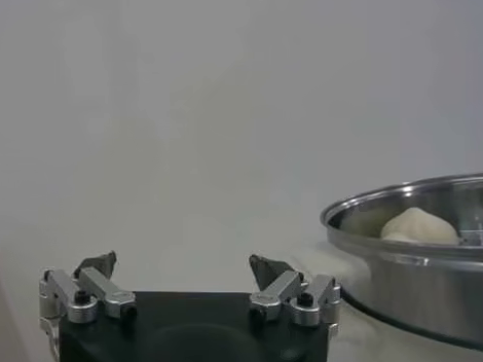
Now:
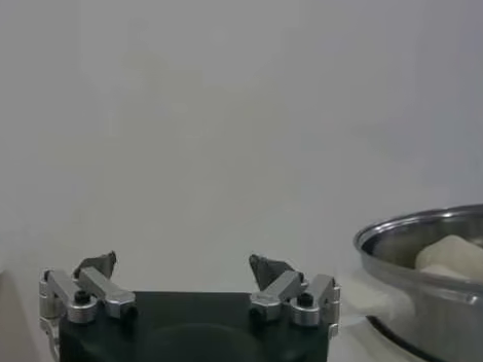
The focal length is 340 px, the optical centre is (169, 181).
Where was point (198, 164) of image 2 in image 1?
[175, 148]
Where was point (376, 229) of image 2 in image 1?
[343, 205]
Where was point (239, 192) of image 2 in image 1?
[216, 175]
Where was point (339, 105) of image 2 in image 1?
[311, 87]
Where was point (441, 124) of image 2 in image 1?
[407, 104]
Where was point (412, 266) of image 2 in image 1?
[378, 236]
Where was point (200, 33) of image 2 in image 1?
[173, 17]
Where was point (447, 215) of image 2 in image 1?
[409, 189]
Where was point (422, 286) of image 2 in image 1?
[381, 253]
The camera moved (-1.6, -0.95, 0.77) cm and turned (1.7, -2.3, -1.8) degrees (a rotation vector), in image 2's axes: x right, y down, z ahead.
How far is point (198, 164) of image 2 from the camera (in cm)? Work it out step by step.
In image 1: (175, 148)
Lens distortion: small
With the camera's turn undone = (175, 148) rotated by (-1.7, 2.3, 1.8) degrees = (190, 159)
Parallax in x = 190 − 198 = -8 px, too small to triangulate
Estimated depth ≈ 64.7 cm
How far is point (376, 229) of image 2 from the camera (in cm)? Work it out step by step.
In image 1: (343, 205)
Lens distortion: small
With the camera's turn undone = (343, 205) rotated by (-1.7, 2.3, 1.8) degrees = (360, 222)
Parallax in x = 360 − 376 = -16 px
Pixels from centre = 360 − 169 = 191 px
Depth = (focal length × move right − pixels from centre × move ahead) / parallax = (340 × (-1.6) − 191 × 0.77) / (-16) = (-544 − 147.07) / (-16) = -691.07 / (-16) = 43.2 cm
